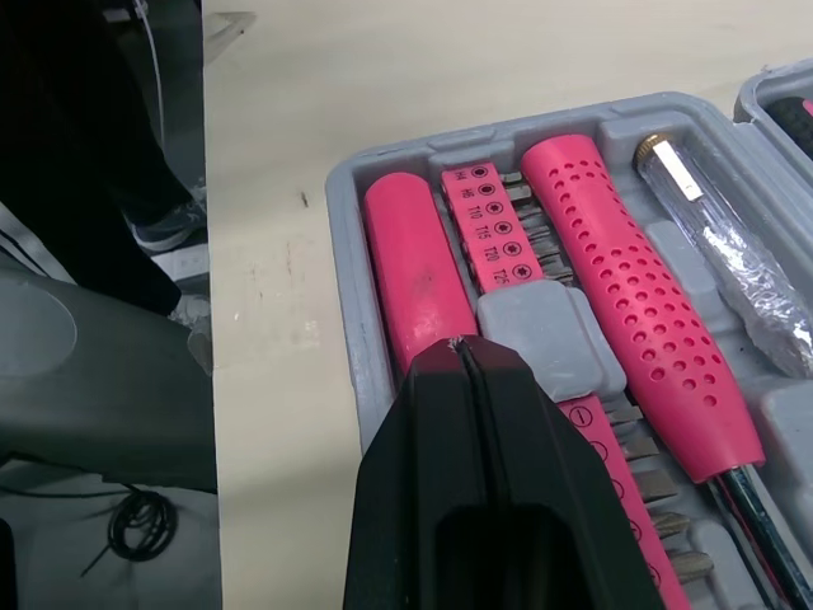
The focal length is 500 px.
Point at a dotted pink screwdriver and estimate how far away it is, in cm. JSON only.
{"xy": [635, 292], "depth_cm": 11.9}
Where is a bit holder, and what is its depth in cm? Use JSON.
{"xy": [489, 228], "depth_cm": 13.9}
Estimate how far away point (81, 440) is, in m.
0.240
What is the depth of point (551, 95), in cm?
19.3
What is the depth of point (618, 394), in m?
0.113
